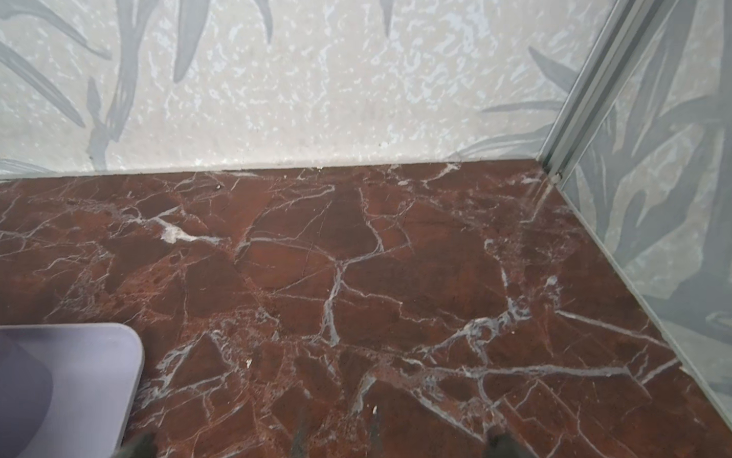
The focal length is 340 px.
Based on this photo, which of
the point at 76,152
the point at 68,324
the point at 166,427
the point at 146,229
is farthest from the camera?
the point at 76,152

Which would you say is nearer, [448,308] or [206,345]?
[206,345]

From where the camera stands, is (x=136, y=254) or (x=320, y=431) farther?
(x=136, y=254)

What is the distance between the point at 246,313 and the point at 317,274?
73 mm

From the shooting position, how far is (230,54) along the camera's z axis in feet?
1.22

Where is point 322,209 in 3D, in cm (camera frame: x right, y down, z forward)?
(-5.1, -1.9, 38.2)

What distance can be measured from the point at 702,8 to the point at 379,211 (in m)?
0.32

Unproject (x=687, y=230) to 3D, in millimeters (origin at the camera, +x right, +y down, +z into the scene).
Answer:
(293, 3, 367)

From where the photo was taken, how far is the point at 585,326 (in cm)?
31.6

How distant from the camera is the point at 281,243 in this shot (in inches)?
13.58

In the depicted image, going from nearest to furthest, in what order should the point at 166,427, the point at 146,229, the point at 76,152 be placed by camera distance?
1. the point at 166,427
2. the point at 146,229
3. the point at 76,152

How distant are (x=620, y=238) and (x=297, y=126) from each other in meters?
0.39

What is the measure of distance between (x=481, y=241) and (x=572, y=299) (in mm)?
90

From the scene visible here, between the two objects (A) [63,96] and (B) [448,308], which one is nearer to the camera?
(B) [448,308]

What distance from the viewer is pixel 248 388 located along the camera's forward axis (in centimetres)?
24.6

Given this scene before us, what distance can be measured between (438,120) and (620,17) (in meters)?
0.19

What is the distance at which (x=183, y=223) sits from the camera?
13.81 inches

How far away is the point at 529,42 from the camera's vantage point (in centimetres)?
42.0

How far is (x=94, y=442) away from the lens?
0.671 feet

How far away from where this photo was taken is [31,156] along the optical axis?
0.40 m

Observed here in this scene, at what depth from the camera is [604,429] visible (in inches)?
10.26

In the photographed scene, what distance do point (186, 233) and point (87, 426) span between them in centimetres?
18.1

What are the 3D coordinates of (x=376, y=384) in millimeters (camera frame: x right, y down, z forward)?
(6, 111, 260)
